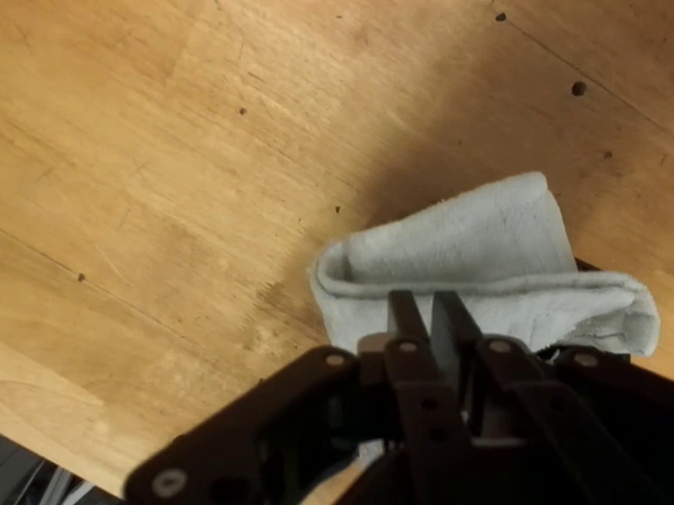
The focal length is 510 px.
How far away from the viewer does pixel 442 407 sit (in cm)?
9.6

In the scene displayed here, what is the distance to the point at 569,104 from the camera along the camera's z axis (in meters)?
0.346

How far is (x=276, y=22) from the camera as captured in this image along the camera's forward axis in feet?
1.110

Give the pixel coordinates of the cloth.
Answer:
(456, 246)

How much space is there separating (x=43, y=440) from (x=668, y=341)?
0.480 metres

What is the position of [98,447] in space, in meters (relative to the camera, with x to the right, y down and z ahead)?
(-0.188, 0.154, 0.403)

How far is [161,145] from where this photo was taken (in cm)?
35.6

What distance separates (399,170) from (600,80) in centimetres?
14.3

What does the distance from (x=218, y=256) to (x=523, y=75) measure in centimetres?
24.3

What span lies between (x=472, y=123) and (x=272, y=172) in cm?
14.0

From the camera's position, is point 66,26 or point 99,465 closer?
point 66,26

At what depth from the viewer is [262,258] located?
14.62 inches

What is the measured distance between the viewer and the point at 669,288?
0.371m

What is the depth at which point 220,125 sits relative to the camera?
35.2 cm

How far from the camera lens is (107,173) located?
0.360 metres

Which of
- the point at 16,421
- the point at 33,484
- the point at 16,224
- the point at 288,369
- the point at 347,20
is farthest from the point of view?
the point at 33,484

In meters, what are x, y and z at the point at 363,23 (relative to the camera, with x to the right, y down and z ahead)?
(0.017, -0.150, 0.338)

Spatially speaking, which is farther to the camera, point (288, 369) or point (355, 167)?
point (355, 167)
